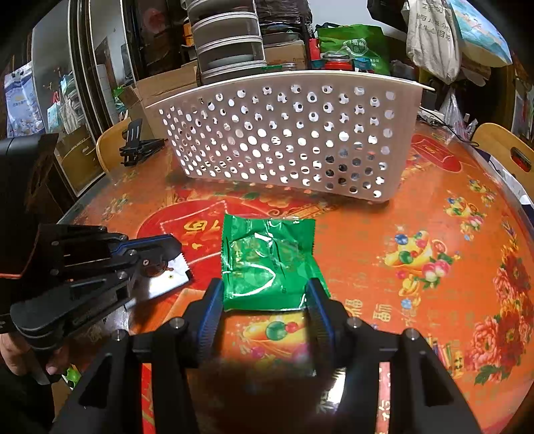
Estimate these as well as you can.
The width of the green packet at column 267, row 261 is 2.6 inches.
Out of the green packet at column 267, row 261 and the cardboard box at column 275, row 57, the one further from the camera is the cardboard box.
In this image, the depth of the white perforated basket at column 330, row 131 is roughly 5.5 inches.
